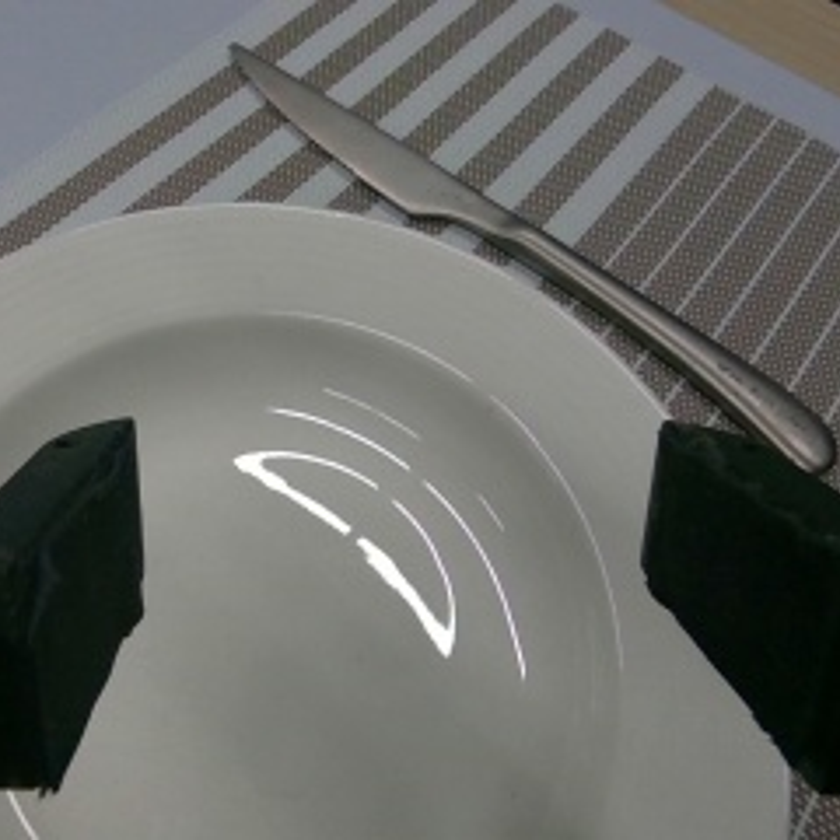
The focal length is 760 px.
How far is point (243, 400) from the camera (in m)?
0.194
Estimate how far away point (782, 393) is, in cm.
21.1
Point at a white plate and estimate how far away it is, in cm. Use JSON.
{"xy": [407, 673], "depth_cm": 17.2}
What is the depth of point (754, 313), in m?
0.227
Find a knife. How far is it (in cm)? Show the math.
Pixel: (407, 180)
Edge pixels: (239, 69), (836, 454)
Apparent size = sqrt((836 - 239)^2 + (454 - 69)^2) = 710 px
True size ≈ 22.1 cm
Depth = focal length * true size / apparent size = 760 * 22.1 / 710 = 23.7 cm
